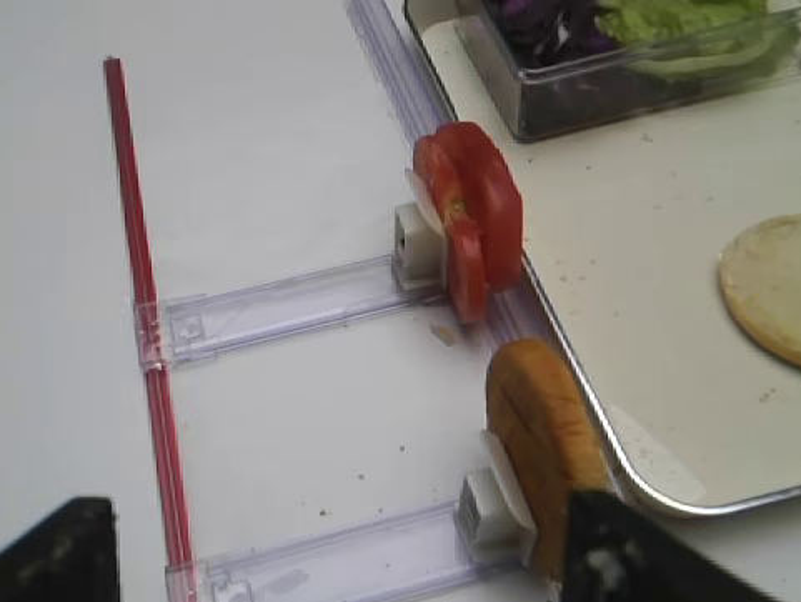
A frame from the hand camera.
Query: Distance from the jaw tips to the tray at pixel [720, 429] along the approach axis?
Result: Around 21.4 centimetres
Query: L/R offset to the tray at pixel [720, 429] from the tips?
Result: 16.7 centimetres to the right
